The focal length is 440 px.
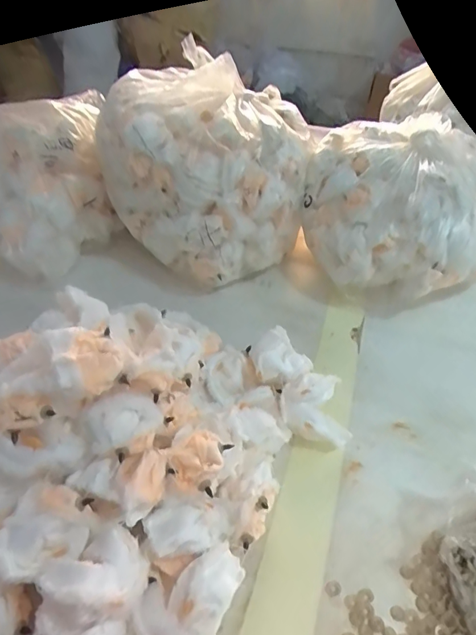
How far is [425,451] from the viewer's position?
396 millimetres

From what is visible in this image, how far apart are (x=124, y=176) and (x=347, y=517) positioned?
406 millimetres

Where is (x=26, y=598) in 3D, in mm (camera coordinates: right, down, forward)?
(-129, 172, 272)

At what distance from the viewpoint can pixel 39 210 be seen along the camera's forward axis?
0.512m

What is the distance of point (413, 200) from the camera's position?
47.5 centimetres

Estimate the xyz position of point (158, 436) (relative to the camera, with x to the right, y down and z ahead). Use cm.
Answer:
(-5.9, 8.8, 32.7)

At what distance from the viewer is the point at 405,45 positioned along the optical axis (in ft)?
5.841

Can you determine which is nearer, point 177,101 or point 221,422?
point 221,422

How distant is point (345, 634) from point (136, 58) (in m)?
2.461

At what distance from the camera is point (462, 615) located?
0.283 meters

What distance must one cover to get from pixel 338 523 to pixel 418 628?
0.078 metres

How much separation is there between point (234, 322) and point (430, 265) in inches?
8.72

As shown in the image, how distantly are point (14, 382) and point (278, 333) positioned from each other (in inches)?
8.43

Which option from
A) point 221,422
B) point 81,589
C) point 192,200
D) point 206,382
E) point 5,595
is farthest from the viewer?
point 192,200

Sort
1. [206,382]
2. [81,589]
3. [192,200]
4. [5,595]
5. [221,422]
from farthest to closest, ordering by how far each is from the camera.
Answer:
[192,200], [206,382], [221,422], [5,595], [81,589]

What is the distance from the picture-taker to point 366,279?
0.499 metres

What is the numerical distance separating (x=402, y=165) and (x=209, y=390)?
0.341 metres

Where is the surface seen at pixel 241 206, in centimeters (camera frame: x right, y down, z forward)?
(0.3, -12.0, 48.3)

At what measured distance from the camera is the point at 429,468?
1.259 ft

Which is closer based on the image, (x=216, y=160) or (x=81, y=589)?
(x=81, y=589)

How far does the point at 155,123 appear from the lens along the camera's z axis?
46.8 centimetres

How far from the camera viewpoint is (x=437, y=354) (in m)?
0.484

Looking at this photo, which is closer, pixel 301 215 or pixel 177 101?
pixel 177 101
